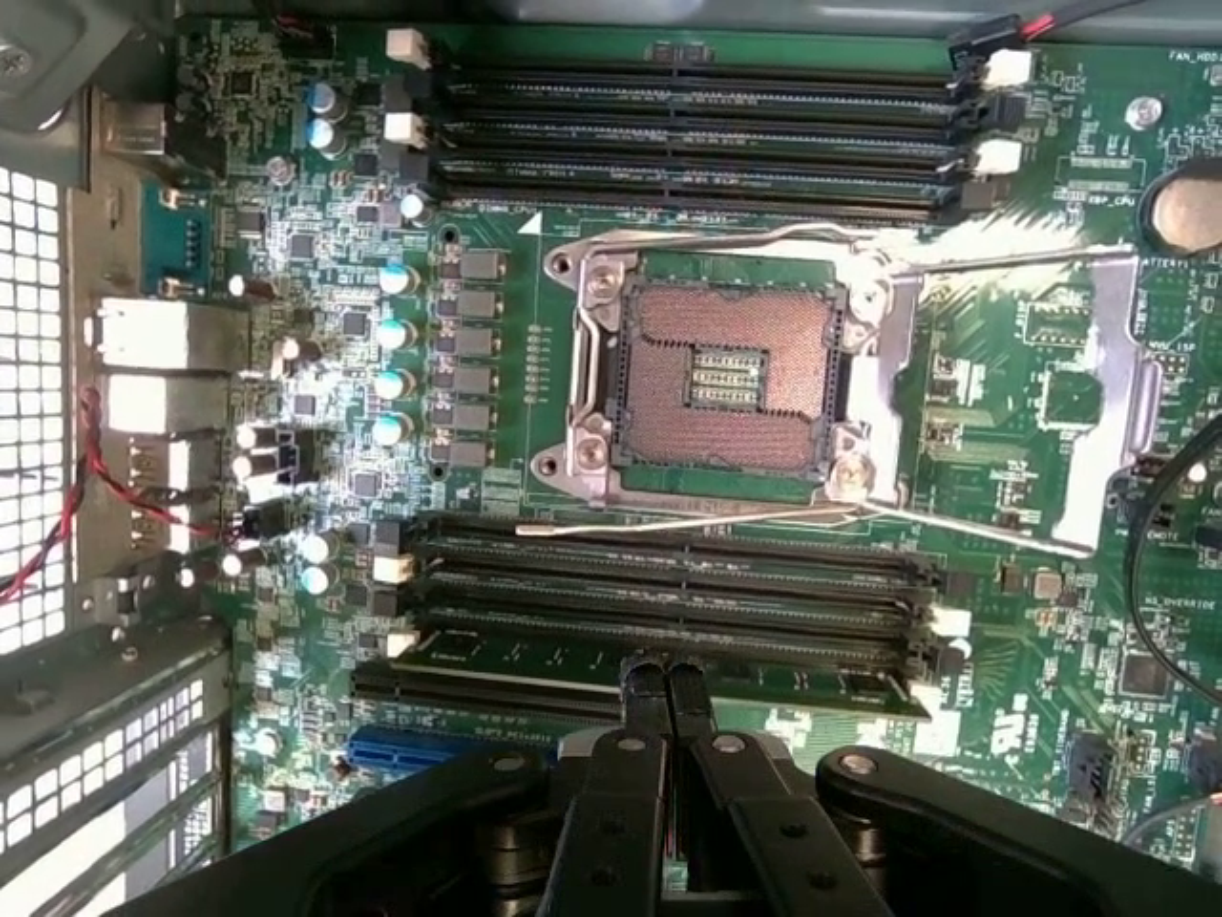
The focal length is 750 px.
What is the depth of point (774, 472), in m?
0.205
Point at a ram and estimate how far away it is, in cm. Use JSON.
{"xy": [573, 661], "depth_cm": 20.1}
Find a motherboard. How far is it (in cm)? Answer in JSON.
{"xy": [1032, 402], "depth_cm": 19.9}
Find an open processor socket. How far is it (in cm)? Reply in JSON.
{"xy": [716, 373], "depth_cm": 20.5}
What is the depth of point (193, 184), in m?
0.213
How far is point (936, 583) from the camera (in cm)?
19.3
